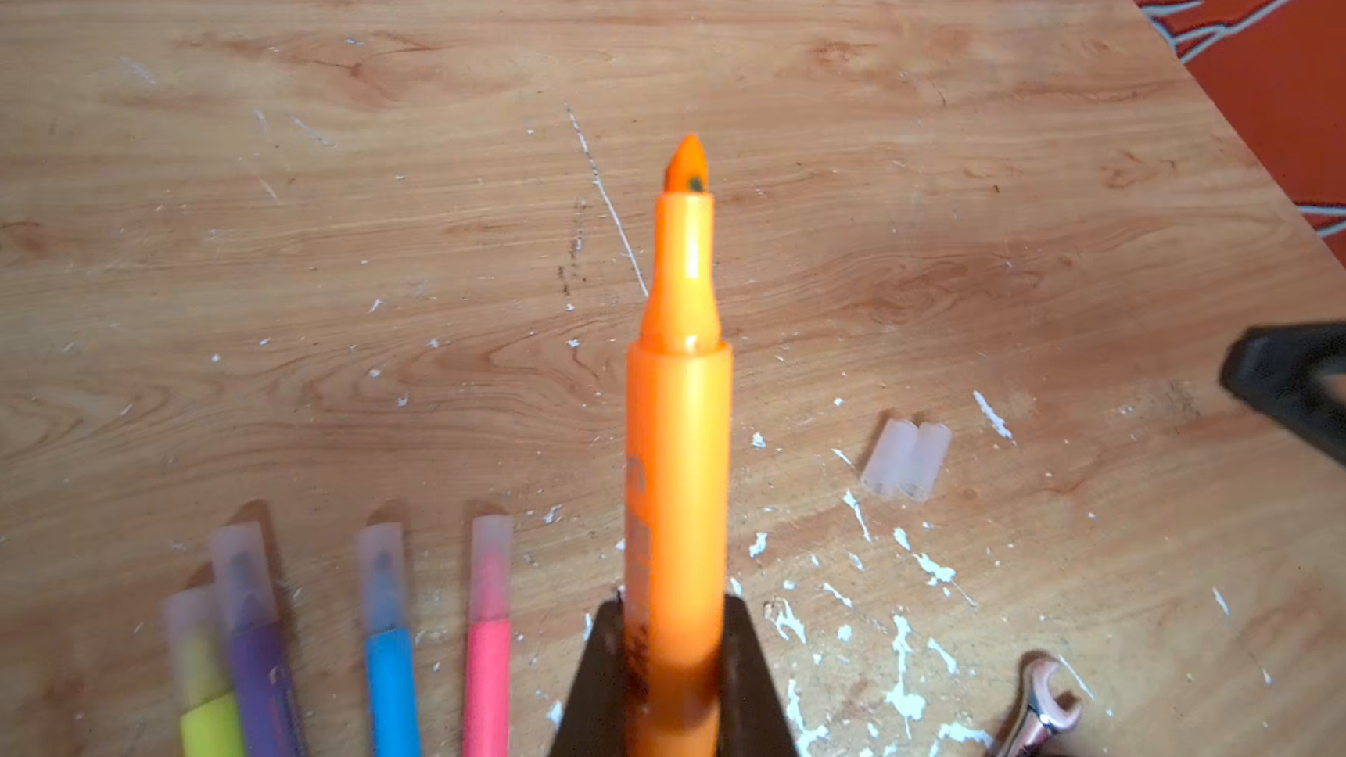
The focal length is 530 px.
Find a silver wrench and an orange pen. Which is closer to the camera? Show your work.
Silver wrench: pixel (1042, 720), depth: about 22.7 cm
Orange pen: pixel (676, 358), depth: about 6.8 cm
Comparison: 6.8 < 22.7
Closer to the camera: orange pen
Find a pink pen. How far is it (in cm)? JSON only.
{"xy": [489, 645], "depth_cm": 19.3}
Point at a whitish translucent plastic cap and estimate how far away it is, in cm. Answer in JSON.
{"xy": [379, 540], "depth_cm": 20.2}
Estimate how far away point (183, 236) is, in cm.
24.3
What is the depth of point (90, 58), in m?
0.27
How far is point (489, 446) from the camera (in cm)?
23.3
